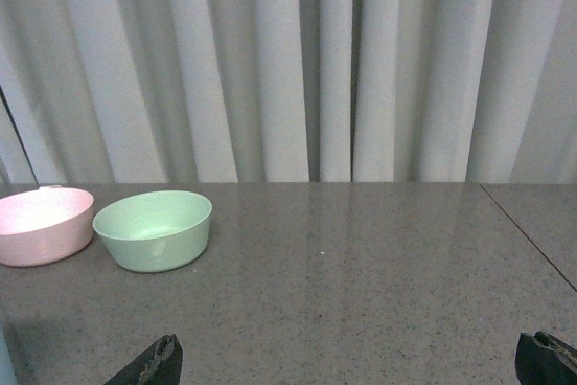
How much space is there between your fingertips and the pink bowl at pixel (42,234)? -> Measured at the fingertips, my distance to the pink bowl at pixel (42,234) is 40.7 centimetres.
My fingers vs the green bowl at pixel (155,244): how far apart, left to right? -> Centering the tool tip on the green bowl at pixel (155,244) calls for a sideways translation of 14.7 centimetres to the left.
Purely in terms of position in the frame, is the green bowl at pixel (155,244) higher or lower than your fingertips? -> The green bowl at pixel (155,244) is higher in the frame.
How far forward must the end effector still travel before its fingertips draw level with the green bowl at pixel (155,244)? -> Moving straight along its axis, the tool tip reaches the level of the green bowl at pixel (155,244) after 26.1 centimetres.
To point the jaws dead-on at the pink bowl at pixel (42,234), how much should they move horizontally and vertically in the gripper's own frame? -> The in-plane displacement from the gripper axis to the pink bowl at pixel (42,234) amounts to 26.7 centimetres to the left and 12.1 centimetres down.
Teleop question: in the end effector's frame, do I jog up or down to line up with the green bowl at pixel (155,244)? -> To aim directly at the green bowl at pixel (155,244), the end effector must shift, in its own frame, down.
